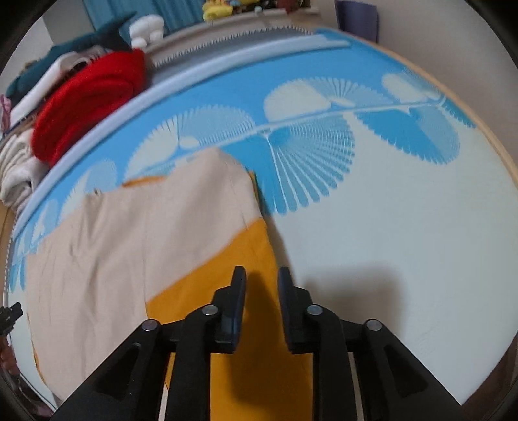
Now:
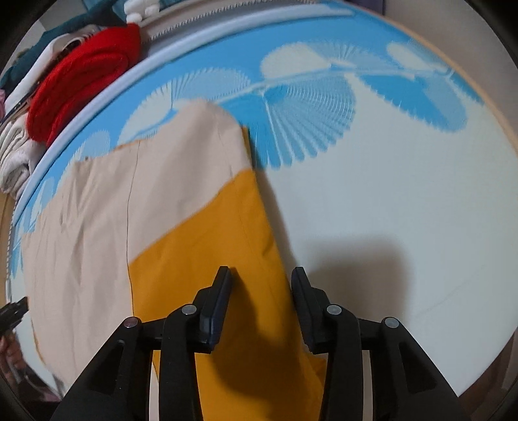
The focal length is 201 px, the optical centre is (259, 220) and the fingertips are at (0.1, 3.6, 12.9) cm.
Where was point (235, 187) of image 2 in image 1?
[248, 235]
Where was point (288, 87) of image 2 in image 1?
[291, 129]
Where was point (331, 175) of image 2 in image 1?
[333, 218]
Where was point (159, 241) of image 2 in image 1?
[177, 283]
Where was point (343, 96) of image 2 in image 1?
[342, 138]
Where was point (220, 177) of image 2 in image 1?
[234, 225]
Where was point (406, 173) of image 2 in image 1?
[401, 211]
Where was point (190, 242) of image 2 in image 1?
[208, 286]
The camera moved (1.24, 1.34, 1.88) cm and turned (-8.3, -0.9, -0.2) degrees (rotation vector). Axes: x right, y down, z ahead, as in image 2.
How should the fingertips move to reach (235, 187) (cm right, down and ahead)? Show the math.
In image 1: (248, 235)
Lens distortion: small
Without the rotation = (248, 235) rotated by (8.3, 0.9, 0.2) degrees = (251, 206)
Disparity in y = 206 - 187 = 19 px
Pixels from centre = 206 - 220 = -14 px
Depth = (focal length * move down - pixels from centre * move ahead) / disparity = (201 * 1.34 - (-14) * 1.88) / 19 = (269.34 - (-26.32)) / 19 = 295.66 / 19 = 15.6 cm
Right of the camera = (x - centre x) * depth / focal length = (235 - 259) * 15.6 / 201 = -1.9 cm
Down from the camera = (y - centre y) * depth / focal length = (187 - 220) * 15.6 / 201 = -2.6 cm
Offset = (right, down, depth) - fingertips = (-1.9, -2.6, 15.6) - (0.1, 3.6, 12.9) = (-2.0, -6.2, 2.7) cm
Would closing now pinch that exact spot? no
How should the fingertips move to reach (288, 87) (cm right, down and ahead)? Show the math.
In image 1: (291, 129)
Lens distortion: too large to triangulate
Depth by eye ≈ 24.6 cm
Right of the camera ≈ 4.2 cm
Down from the camera ≈ -19.4 cm
Offset = (right, down, depth) - fingertips = (4.2, -19.4, 24.6) - (0.1, 3.6, 12.9) = (4.1, -23.0, 11.7) cm
Would closing now pinch that exact spot? no
